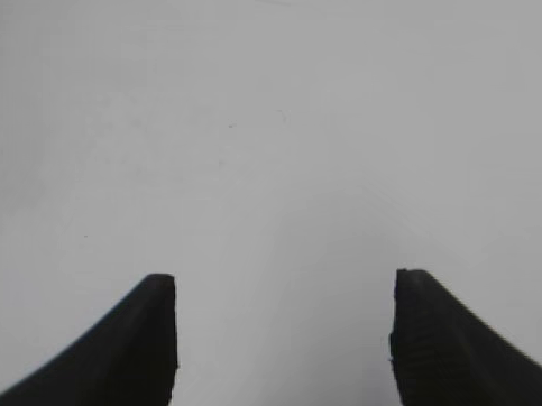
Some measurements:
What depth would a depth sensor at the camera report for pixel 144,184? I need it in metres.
0.420
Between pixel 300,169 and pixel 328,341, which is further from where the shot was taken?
pixel 300,169
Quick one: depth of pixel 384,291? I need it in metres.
0.368
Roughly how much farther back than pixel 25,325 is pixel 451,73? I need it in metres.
0.137
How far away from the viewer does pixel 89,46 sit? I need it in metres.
0.514
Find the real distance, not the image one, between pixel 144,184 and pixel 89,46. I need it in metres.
0.175
